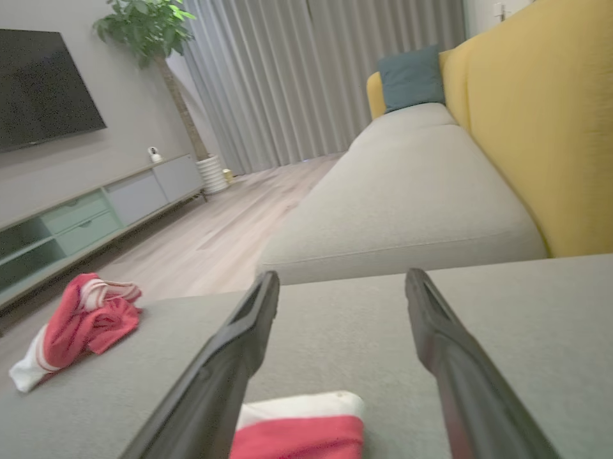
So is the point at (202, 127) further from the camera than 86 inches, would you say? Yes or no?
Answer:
Yes
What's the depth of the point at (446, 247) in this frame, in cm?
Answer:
50.7 centimeters
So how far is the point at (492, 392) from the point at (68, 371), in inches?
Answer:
21.2 inches
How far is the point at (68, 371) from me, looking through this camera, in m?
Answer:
0.429 meters
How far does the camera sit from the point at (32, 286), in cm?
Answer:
185.5 centimeters
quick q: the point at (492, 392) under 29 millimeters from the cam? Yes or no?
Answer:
No
